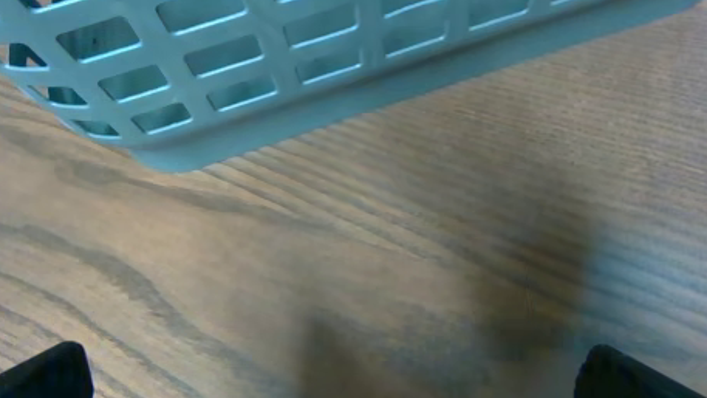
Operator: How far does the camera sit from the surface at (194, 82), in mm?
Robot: 177mm
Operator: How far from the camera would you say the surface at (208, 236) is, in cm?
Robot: 22.5cm
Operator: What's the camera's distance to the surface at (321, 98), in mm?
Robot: 220mm
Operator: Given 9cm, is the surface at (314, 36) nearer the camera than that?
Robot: Nope
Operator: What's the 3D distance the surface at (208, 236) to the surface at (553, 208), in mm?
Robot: 150mm
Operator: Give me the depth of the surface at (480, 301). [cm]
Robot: 19.7cm
